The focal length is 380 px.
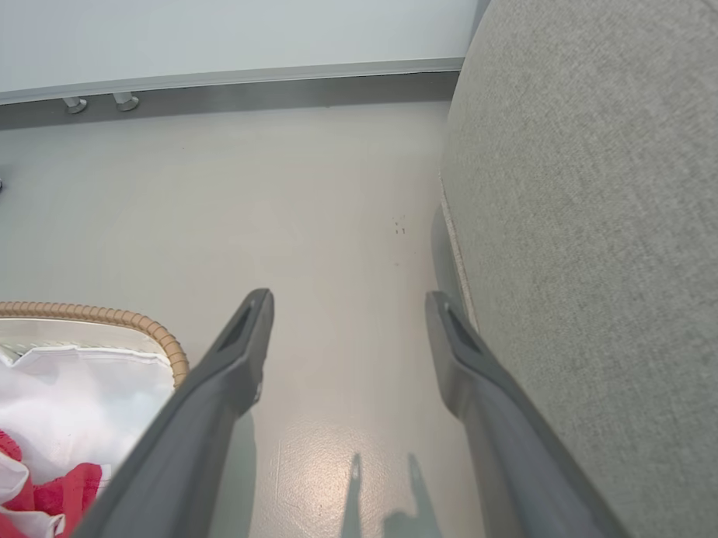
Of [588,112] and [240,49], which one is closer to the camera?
[588,112]

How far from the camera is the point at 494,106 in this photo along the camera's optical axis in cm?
24.0

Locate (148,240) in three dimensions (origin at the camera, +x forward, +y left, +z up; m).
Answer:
(0.482, 0.277, 0.038)

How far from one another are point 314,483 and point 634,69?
364mm

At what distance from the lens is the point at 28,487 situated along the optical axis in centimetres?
25.1

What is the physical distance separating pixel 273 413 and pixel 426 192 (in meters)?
0.339

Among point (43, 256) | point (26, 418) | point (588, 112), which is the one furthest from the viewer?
point (43, 256)

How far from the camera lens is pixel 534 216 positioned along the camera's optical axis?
0.196m

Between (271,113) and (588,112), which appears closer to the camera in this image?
(588,112)

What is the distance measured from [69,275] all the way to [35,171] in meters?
0.235

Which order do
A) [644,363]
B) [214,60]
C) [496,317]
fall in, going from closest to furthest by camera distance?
[644,363] → [496,317] → [214,60]

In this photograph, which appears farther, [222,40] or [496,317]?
[222,40]

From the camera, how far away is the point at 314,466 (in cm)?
34.8

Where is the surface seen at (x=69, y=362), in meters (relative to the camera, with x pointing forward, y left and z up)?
(0.311, 0.251, -0.081)

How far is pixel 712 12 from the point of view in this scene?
0.444 feet

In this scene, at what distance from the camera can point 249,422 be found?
0.367m

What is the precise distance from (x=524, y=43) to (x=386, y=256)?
28.3 cm

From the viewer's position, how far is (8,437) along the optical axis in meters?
0.280

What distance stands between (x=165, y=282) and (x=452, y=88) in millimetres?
540

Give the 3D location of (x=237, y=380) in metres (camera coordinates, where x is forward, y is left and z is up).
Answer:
(0.080, 0.026, -0.024)

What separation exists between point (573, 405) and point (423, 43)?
52.5cm

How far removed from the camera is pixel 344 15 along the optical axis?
49.7 cm

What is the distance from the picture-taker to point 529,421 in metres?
0.069
